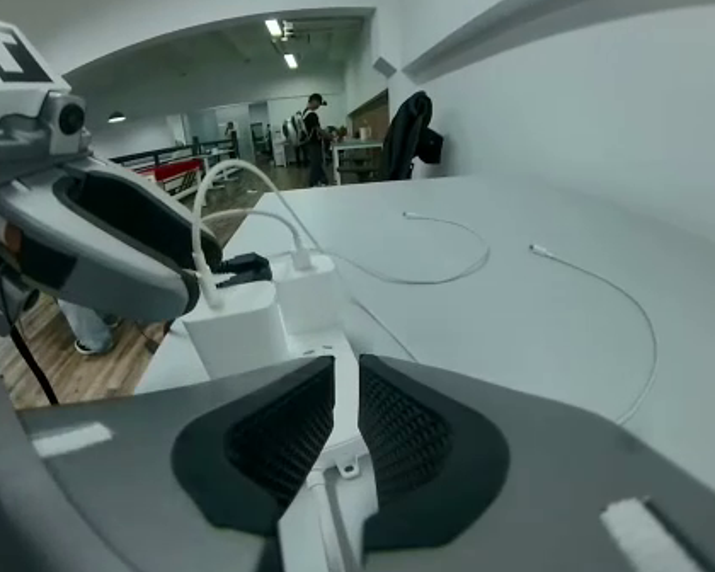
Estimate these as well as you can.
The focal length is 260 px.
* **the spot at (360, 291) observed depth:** 30.0 cm
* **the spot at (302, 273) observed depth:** 18.1 cm
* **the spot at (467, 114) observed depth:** 130.6 cm
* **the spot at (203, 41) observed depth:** 296.1 cm
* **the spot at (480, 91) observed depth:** 110.4 cm
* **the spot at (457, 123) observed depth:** 144.5 cm
